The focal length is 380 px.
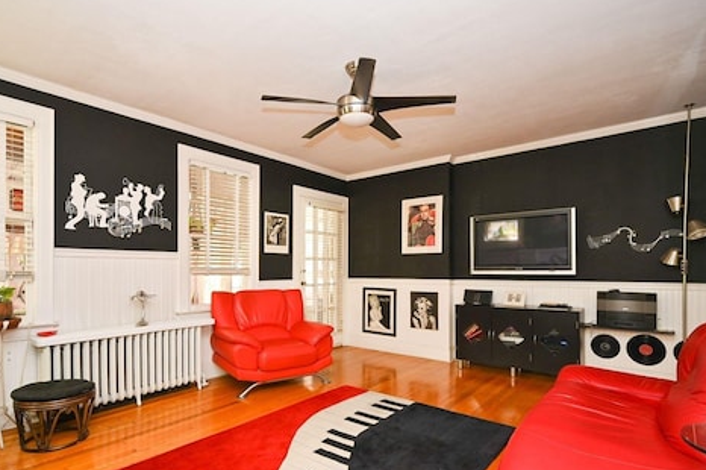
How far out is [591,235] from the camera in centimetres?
456

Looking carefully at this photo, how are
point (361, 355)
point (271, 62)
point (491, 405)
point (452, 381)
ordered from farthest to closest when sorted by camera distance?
point (361, 355) > point (452, 381) > point (491, 405) > point (271, 62)

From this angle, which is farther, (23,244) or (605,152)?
(605,152)

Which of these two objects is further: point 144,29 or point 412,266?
point 412,266

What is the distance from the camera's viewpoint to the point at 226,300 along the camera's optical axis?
4008mm

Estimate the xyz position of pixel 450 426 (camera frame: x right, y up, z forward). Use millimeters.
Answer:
(770, -1540, 2962)

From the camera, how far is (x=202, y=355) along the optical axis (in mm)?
4021

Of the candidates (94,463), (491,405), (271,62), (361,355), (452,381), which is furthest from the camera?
(361,355)

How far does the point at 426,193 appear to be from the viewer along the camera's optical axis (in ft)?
18.4

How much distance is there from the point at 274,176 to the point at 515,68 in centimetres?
307

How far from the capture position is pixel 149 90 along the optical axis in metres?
3.35

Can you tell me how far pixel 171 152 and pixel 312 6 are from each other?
2.41 m

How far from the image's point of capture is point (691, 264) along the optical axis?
401cm

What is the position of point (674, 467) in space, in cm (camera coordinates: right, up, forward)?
(127, -93, 151)

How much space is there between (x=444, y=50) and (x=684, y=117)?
2.93m

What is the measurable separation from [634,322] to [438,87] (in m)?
3.10

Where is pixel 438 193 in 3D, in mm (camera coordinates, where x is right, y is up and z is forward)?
(1176, 553, 5488)

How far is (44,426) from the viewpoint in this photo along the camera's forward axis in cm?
239

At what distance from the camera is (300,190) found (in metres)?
5.47

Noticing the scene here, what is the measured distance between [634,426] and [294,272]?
4.08 metres

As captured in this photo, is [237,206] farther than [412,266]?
No

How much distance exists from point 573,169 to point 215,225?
4.25m

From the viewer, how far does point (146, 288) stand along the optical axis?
3665 millimetres
